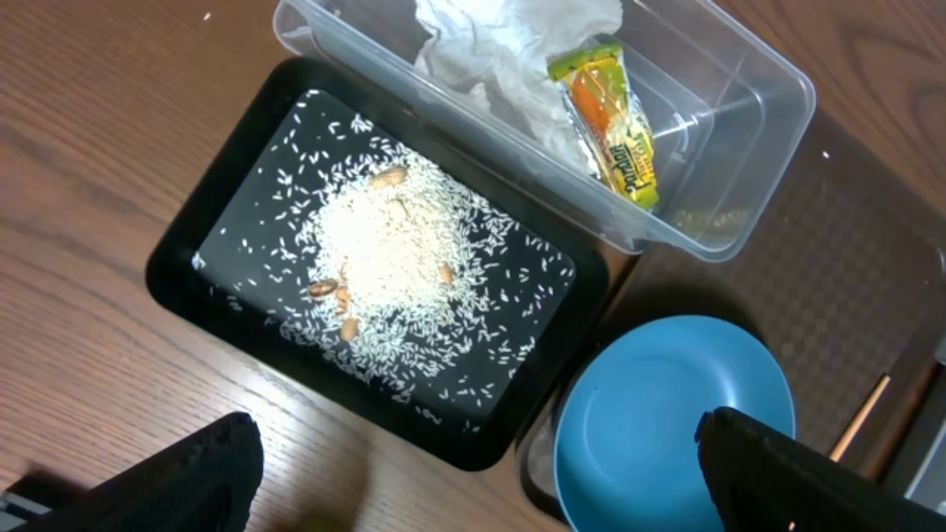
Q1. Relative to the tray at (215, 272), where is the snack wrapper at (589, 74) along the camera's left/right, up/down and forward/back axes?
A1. Right: 26 centimeters / up: 14 centimeters / back: 1 centimeter.

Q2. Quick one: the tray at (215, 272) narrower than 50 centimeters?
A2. Yes.

